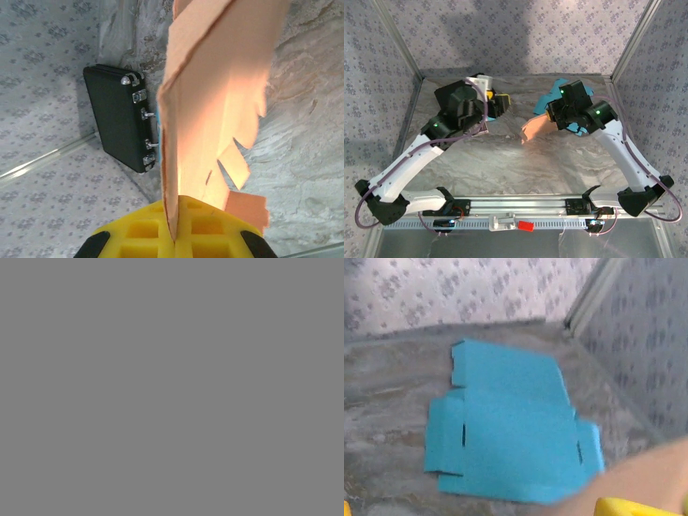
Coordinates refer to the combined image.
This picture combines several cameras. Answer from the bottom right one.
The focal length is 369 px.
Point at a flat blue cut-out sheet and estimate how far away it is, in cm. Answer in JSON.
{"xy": [508, 437], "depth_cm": 57.8}
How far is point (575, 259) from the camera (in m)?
0.782
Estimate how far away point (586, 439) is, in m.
0.618
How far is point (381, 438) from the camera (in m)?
0.537
